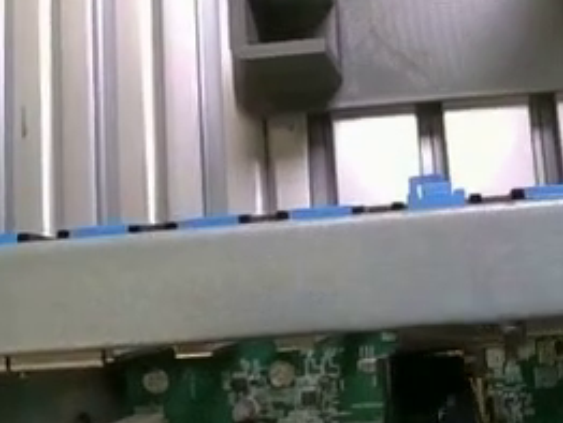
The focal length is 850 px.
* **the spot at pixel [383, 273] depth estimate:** 12.1cm
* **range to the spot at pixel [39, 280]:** 13.0cm
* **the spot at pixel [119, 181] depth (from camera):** 32.0cm
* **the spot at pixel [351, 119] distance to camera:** 30.3cm
